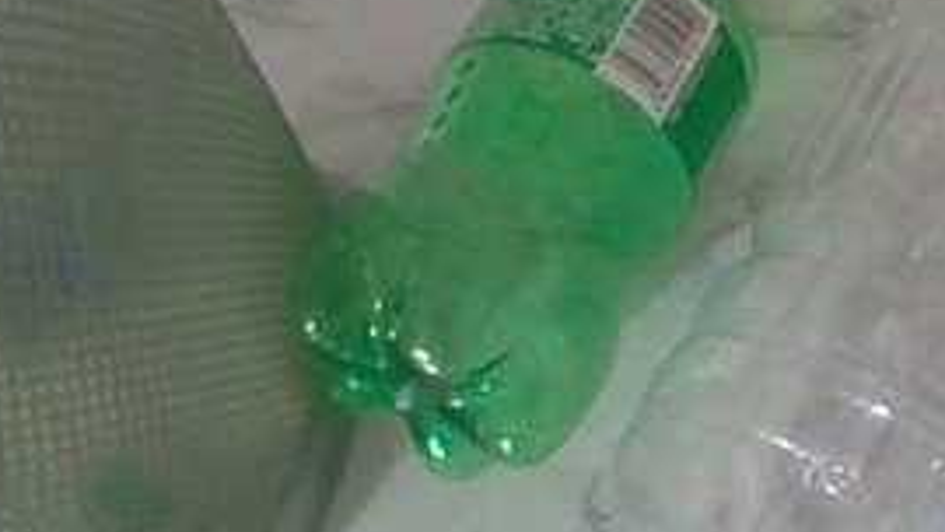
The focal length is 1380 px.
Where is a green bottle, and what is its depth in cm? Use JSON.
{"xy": [470, 285], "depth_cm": 24.7}
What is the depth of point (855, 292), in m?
0.25
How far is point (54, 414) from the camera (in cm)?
21.3
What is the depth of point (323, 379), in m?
0.27
